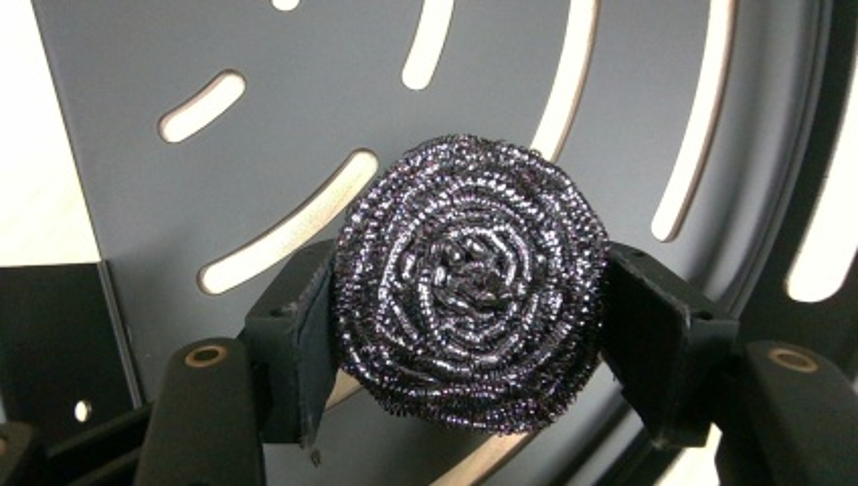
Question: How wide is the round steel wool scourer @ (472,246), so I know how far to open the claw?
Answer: 0.053 m

